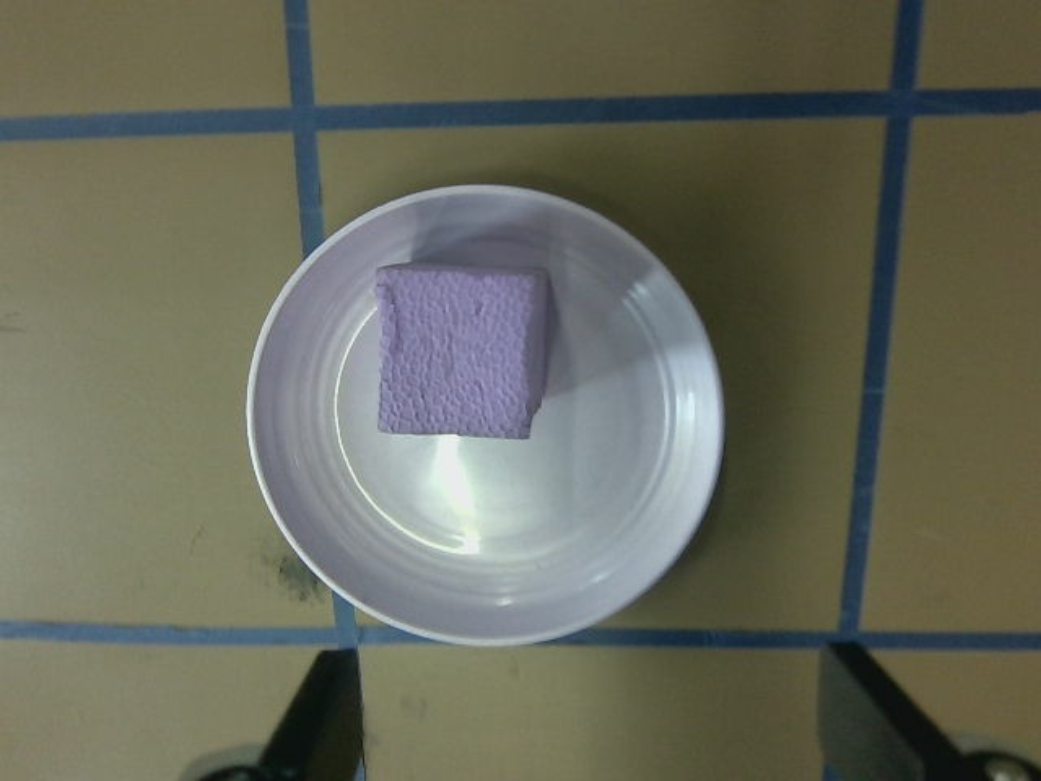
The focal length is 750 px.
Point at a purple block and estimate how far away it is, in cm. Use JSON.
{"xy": [464, 329], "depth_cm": 26.3}
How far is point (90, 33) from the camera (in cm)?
30.6
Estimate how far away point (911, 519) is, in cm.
34.0
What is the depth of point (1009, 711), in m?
0.361
